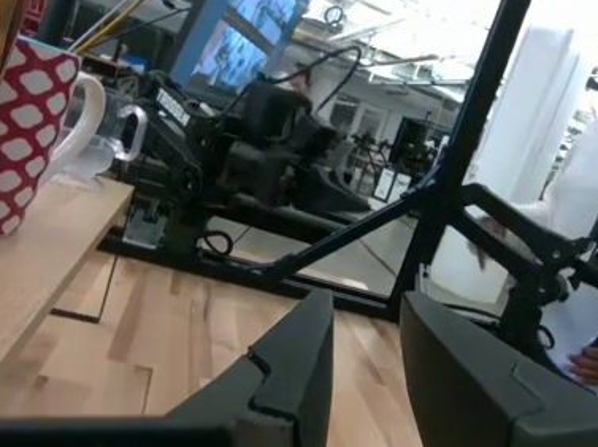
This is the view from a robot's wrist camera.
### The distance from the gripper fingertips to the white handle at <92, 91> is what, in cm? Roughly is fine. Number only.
29

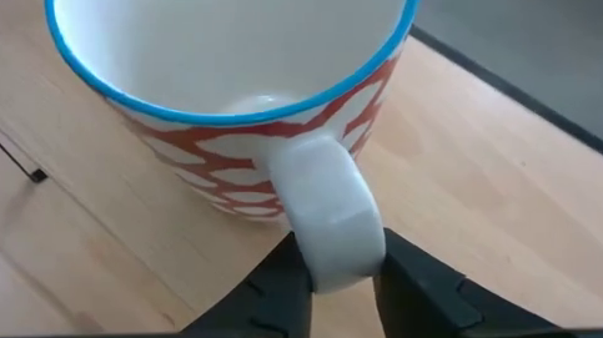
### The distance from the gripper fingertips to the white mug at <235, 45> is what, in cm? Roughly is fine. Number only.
8

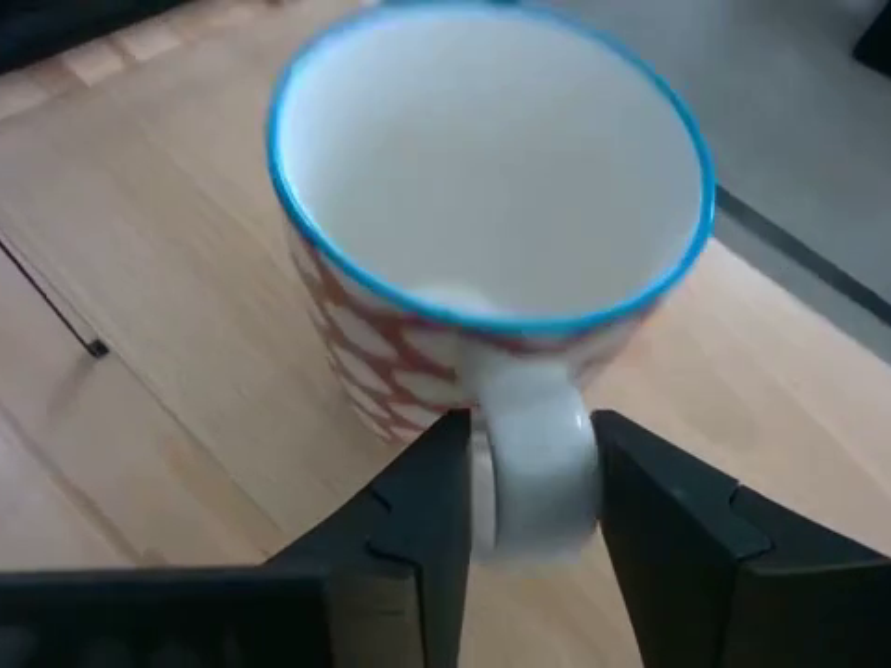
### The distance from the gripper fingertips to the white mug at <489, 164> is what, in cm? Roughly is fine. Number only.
7

